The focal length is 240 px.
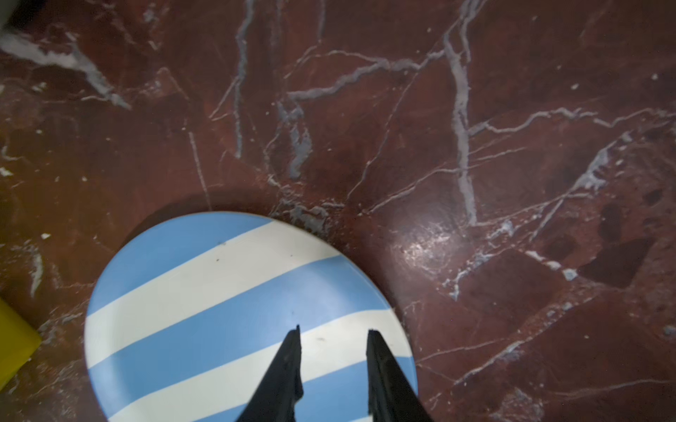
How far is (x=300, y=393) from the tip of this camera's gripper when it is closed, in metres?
0.022

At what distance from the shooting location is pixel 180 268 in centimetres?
13.6

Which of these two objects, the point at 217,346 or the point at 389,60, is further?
the point at 217,346

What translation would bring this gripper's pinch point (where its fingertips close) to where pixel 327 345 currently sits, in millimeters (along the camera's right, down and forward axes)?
(-1, 24, 41)

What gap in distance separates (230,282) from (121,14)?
0.138m

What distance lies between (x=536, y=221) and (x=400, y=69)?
0.314ft

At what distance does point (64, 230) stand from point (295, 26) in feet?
0.580

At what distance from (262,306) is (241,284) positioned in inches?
0.66

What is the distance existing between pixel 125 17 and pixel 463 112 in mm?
169

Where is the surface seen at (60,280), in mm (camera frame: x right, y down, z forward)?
(-175, 45, 153)

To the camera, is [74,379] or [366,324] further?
[74,379]

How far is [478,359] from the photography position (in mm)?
135

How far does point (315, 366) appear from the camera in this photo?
140mm

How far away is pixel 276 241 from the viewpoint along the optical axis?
0.123 meters

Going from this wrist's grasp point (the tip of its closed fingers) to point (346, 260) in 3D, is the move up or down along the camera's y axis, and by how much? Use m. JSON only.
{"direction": "up", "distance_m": 0.025}

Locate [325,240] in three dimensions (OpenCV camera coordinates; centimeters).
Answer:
(-0.4, 1.7, 12.9)

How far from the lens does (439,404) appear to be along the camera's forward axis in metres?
0.143

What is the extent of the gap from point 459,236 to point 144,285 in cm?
17.9

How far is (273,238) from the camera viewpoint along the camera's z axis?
0.402ft

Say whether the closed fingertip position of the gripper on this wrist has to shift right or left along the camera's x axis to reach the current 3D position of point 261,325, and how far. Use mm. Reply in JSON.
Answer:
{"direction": "left", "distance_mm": 40}

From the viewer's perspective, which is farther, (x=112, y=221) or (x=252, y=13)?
(x=112, y=221)

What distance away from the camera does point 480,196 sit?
4.61 inches

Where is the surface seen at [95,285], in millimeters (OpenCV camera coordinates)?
(-137, 43, 138)

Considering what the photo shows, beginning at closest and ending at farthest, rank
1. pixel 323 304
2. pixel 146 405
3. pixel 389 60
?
pixel 389 60
pixel 323 304
pixel 146 405

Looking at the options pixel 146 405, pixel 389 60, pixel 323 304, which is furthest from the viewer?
pixel 146 405

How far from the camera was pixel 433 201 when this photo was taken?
12.0cm

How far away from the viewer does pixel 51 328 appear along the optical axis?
6.39 inches
